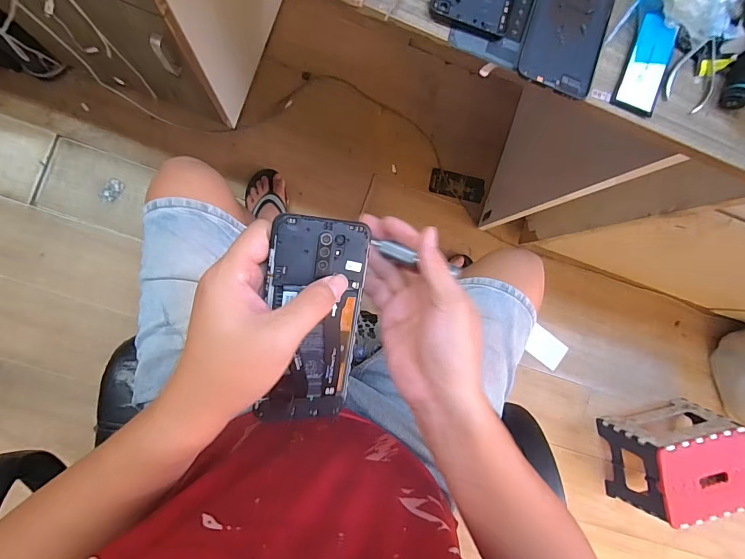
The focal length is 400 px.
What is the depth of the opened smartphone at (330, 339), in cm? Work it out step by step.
Opposite edges: (321, 217), (294, 419)
True size across the line of sight ≈ 15.4 cm
Apparent size = sqrt((321 - 294)^2 + (419 - 217)^2) = 204 px
Depth = focal length * true size / apparent size = 400 * 15.4 / 204 = 30.2 cm
